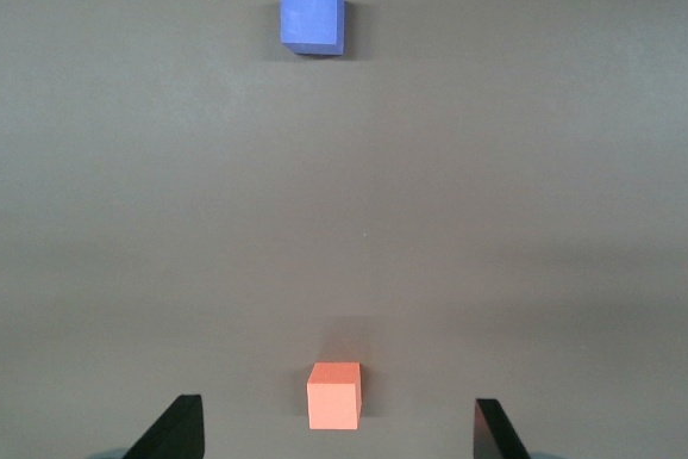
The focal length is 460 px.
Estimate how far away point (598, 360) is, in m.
0.603
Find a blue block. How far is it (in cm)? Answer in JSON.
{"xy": [311, 5], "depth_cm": 47.6}
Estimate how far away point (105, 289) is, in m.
0.618
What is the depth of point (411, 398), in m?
0.628
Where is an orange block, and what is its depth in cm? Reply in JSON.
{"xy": [335, 392], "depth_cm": 56.9}
